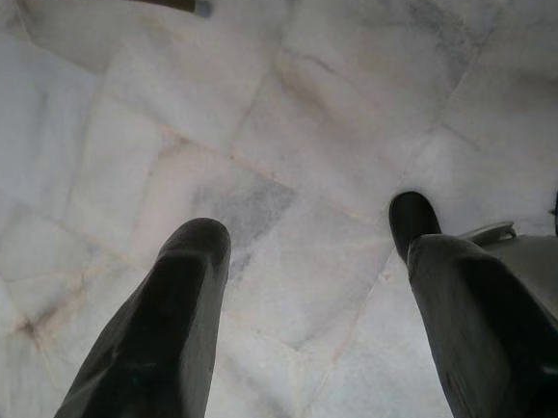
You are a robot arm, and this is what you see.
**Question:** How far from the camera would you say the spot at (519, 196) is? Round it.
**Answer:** 58 cm.

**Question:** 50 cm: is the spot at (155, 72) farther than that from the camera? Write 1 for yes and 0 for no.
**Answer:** 1

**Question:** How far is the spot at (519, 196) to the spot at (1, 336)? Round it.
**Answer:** 98 cm.

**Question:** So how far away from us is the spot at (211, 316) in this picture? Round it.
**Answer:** 8 cm.

